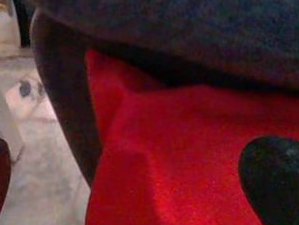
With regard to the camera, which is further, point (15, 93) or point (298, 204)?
point (15, 93)

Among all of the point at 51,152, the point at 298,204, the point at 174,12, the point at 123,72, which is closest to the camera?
the point at 298,204

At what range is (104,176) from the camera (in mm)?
226

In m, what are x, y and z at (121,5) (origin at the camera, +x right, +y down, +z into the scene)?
(-0.014, -0.051, 0.185)

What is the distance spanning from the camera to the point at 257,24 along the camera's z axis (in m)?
0.179

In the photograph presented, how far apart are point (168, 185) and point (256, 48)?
0.078m

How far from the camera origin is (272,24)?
0.178 metres

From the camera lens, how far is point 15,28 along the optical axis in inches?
35.73

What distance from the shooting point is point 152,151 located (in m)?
0.205

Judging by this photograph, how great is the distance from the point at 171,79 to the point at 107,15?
60mm

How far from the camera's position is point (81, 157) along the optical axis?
35.8 centimetres

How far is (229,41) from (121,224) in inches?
4.40

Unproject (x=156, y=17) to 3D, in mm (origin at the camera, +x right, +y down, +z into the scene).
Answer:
(3, -45, 186)

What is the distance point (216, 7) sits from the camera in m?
0.177

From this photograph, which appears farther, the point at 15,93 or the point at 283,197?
the point at 15,93

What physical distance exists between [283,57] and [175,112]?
5.8cm

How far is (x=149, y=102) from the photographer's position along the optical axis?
0.700ft

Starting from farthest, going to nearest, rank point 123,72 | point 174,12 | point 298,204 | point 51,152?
point 51,152
point 123,72
point 174,12
point 298,204

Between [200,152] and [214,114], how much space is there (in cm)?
2.3

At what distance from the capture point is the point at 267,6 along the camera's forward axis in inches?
6.85

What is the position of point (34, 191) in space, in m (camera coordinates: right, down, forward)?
(-0.211, 0.144, 0.688)

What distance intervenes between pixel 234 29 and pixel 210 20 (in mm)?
12

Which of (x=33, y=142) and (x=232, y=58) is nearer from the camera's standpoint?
(x=232, y=58)
